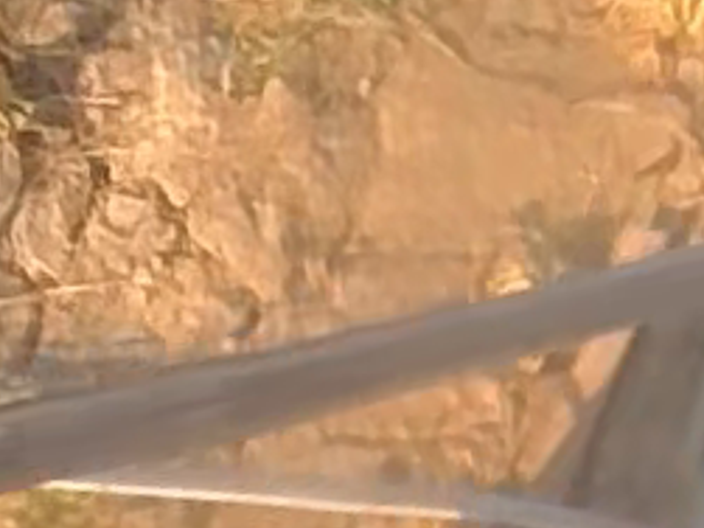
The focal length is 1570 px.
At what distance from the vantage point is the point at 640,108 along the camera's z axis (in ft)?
4.888

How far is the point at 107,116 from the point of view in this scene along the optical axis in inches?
61.26

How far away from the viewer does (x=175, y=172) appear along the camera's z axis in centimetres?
153.3

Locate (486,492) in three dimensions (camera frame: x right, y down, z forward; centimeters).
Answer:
(11.7, 19.6, 135.4)

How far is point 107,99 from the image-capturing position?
1.562 metres

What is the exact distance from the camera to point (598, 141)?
1.491 metres

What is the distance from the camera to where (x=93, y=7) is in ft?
5.265

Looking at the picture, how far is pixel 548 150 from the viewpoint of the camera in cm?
149.9

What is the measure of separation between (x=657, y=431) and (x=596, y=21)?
17.70 inches

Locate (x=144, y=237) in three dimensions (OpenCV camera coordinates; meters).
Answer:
(-0.196, -0.026, 1.512)

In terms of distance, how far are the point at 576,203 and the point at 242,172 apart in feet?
1.054

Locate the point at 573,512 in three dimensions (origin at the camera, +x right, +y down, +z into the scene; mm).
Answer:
(188, 210, 1325)

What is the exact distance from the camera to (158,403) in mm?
737

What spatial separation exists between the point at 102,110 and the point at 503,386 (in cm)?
48.4

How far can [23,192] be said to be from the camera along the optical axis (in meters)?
1.532
